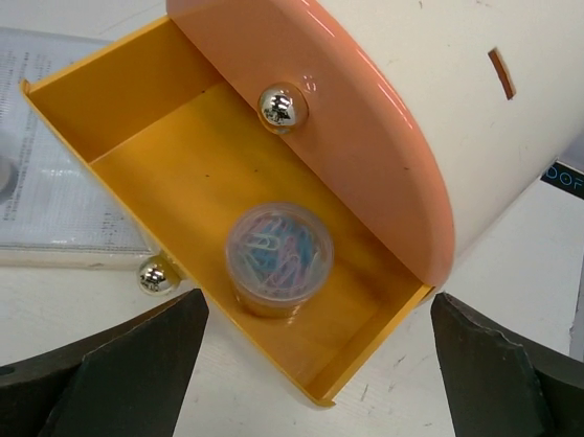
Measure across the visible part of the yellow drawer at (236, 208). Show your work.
True size ≈ 21.2 cm
Endpoints: (89, 57), (373, 349)
Size in pixels = √((373 - 89)² + (349 - 57)²) = 407 px
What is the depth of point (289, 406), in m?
0.343
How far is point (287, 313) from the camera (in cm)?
24.4
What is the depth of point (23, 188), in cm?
35.1
